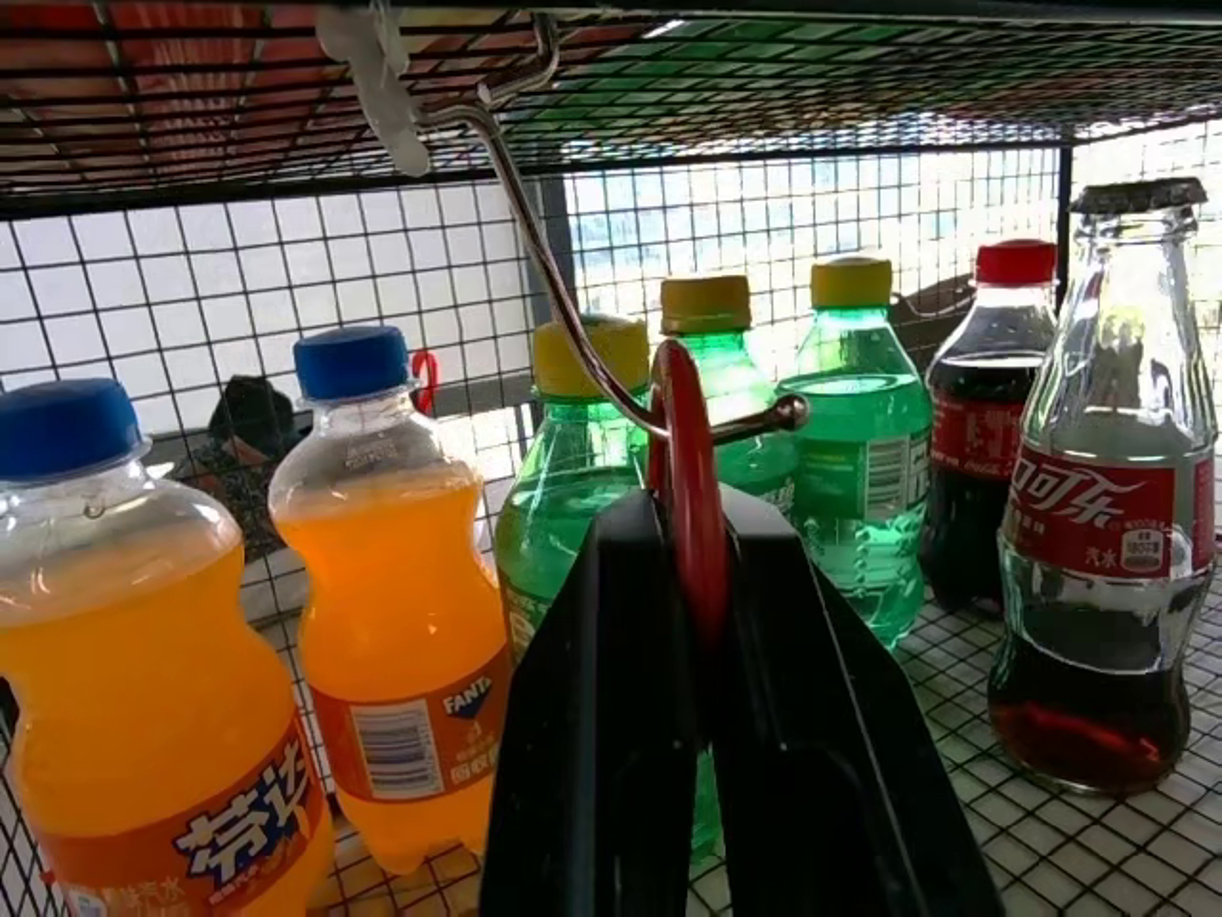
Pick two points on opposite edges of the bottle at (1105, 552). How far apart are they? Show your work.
Actual size ≈ 18.7 cm
Endpoints: (1089, 790), (1130, 184)
Size in the image = sqrt((1130 - 1089)^2 + (790 - 184)^2) = 607 px
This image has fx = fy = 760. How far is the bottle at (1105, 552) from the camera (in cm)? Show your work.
Distance = focal length * actual size / size in the image = 760 * 18.7 / 607 = 23.4 cm
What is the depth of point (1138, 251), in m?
0.218
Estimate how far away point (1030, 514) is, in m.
0.238
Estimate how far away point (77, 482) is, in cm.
16.7
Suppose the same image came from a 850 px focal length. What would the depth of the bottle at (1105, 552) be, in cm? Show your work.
Distance = focal length * actual size / size in the image = 850 * 18.7 / 607 = 26.2 cm
